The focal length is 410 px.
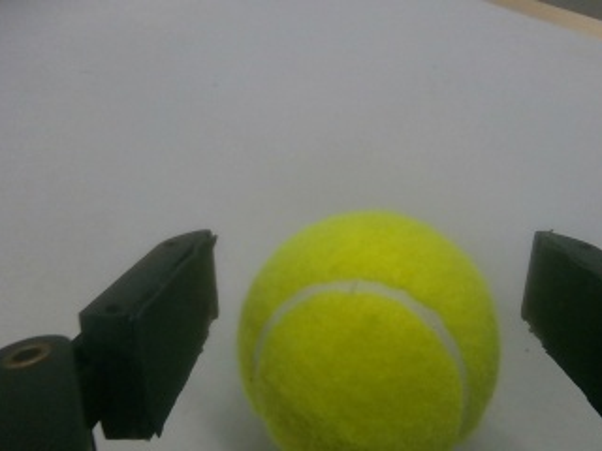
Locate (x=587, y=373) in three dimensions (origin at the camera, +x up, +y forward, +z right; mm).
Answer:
(-29, 75, 56)

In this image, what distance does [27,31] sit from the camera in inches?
11.23

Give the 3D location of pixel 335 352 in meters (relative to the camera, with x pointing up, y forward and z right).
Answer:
(-0.026, 0.084, 0.007)

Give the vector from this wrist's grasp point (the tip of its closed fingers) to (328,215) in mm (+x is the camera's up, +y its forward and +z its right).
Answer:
(11, 71, -6)

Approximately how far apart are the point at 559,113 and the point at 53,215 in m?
0.27

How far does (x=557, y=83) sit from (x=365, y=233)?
0.766 feet

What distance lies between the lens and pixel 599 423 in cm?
12.5

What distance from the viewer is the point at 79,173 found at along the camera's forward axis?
0.657ft

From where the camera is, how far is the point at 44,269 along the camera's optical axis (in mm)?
167

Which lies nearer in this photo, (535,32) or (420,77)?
(420,77)

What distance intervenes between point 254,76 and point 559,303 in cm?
21.7

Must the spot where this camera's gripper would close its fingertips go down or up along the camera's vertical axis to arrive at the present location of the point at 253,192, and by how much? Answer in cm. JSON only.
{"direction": "up", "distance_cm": 2.2}

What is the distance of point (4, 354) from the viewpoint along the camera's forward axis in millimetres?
64

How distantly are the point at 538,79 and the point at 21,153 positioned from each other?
298 millimetres

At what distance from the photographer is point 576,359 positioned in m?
0.08

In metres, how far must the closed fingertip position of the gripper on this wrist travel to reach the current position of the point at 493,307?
0.07

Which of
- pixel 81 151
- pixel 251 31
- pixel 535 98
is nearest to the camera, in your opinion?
pixel 81 151

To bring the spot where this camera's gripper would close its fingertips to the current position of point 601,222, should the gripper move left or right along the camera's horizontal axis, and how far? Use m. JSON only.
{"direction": "right", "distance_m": 0.121}

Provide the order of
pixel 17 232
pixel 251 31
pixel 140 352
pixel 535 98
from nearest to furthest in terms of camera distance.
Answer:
1. pixel 140 352
2. pixel 17 232
3. pixel 535 98
4. pixel 251 31

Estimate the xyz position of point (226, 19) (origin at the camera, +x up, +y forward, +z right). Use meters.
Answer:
(0.149, 0.299, -0.053)

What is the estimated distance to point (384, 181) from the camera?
7.69 inches

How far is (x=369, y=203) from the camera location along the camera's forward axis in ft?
0.61

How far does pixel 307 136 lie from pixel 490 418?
0.501 feet

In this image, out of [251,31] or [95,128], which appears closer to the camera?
[95,128]

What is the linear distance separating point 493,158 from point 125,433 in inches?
7.83

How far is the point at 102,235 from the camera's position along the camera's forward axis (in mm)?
177

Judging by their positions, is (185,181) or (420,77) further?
(420,77)
